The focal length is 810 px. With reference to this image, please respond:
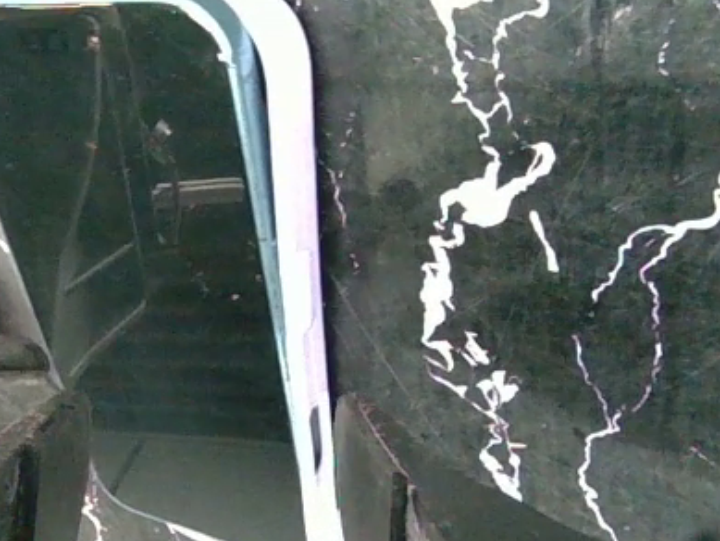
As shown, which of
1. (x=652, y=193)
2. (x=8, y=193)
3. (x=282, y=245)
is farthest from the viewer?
(x=8, y=193)

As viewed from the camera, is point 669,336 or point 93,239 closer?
point 669,336

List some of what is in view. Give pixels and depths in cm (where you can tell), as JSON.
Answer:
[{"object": "dark glass-fronted phone", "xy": [169, 230]}, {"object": "pale lilac phone case", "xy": [308, 341], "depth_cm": 16.6}]

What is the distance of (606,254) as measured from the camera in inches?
5.40

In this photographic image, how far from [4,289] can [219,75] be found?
0.447 ft

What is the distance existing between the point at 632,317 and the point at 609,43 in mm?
45

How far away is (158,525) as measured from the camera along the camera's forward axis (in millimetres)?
254

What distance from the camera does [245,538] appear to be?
0.205 meters

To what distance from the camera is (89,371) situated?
195 millimetres

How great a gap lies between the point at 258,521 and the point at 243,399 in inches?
1.67

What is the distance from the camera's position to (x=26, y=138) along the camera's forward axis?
16.3cm

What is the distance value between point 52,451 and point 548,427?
0.308 feet

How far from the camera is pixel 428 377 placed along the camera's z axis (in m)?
0.168

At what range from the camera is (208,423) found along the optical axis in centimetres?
18.5

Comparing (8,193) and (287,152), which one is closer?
(287,152)

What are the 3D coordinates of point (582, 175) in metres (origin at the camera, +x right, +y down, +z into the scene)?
(0.034, -0.015, 0.133)

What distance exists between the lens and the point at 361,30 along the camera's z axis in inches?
5.44

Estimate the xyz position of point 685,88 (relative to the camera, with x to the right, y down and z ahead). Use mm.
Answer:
(45, -25, 120)
